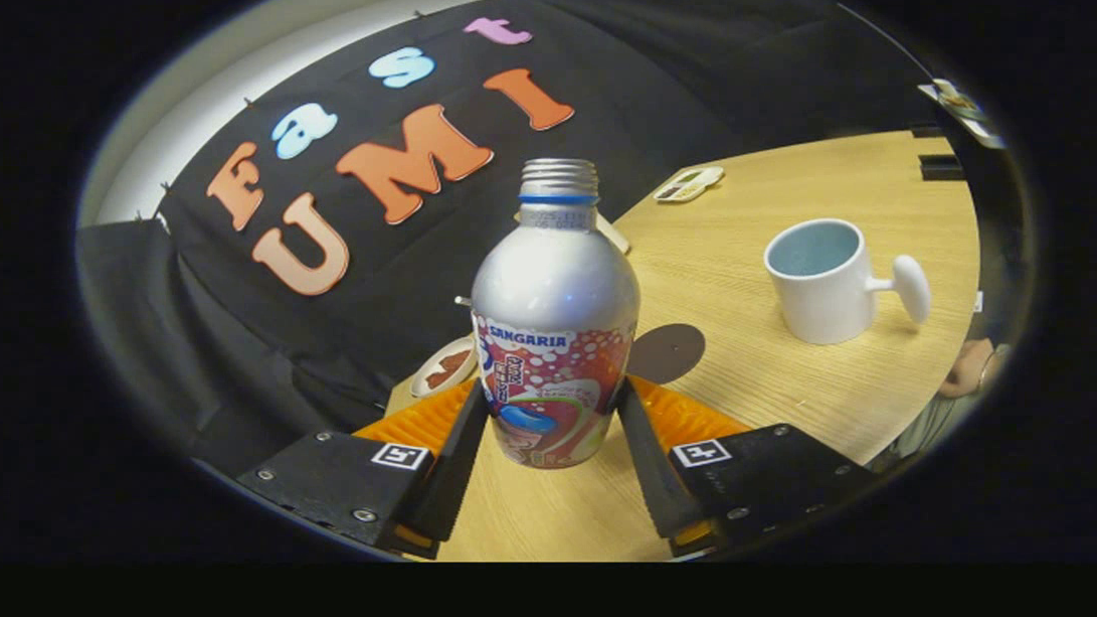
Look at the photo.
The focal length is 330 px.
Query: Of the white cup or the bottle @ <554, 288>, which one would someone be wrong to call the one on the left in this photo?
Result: the white cup
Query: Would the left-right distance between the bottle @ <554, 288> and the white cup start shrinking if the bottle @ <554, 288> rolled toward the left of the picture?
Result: no
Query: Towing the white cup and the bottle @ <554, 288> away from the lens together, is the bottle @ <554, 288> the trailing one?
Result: yes
